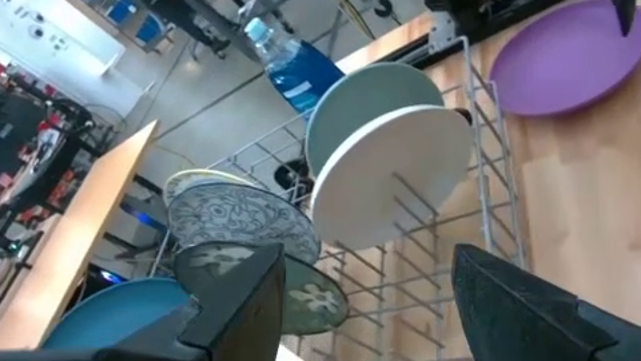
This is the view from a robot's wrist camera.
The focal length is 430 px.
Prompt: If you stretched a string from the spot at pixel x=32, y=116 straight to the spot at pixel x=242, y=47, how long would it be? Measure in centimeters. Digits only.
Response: 155.2

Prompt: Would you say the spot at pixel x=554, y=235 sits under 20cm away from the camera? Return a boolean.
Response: False

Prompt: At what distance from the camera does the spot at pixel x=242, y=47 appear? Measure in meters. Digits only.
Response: 3.499

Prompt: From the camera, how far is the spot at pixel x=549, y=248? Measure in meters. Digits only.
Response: 0.453

